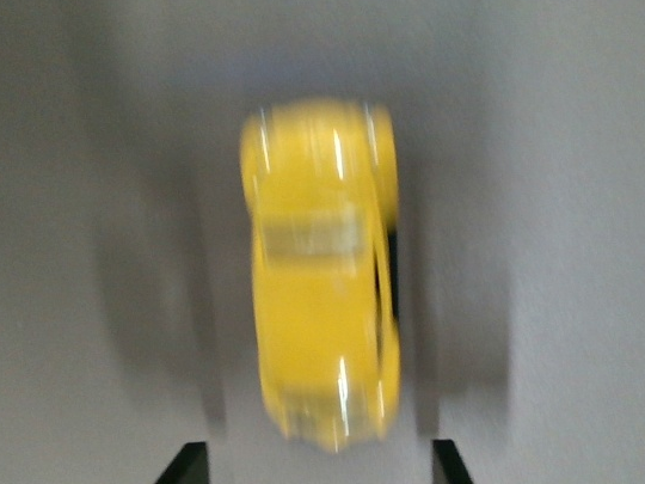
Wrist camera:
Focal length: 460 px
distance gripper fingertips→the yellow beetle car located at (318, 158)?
About 10.2 centimeters straight-line.
